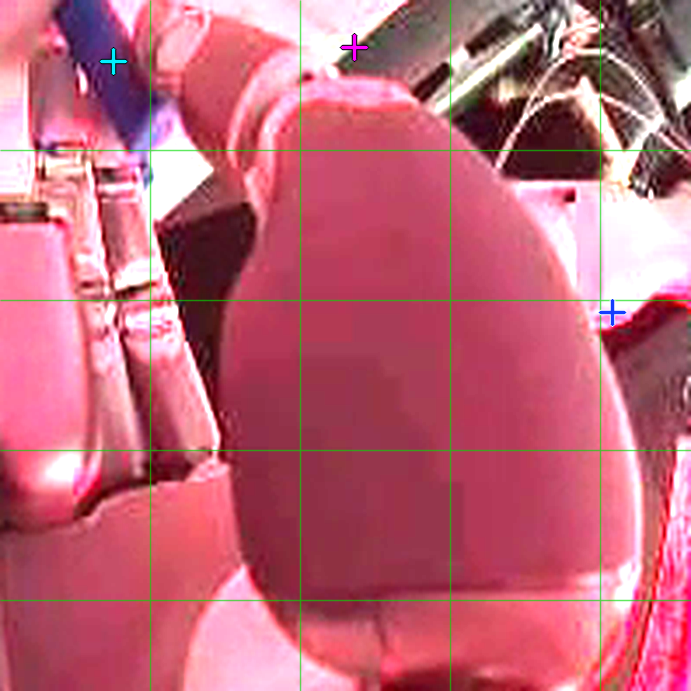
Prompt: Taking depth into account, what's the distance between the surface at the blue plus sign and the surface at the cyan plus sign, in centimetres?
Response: 40.3 centimetres

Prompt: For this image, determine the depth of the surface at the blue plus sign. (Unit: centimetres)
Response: 37.8 centimetres.

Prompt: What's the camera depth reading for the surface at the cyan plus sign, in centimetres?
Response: Its depth is about 9.9 centimetres.

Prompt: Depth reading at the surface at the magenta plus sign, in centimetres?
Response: About 32.5 centimetres.

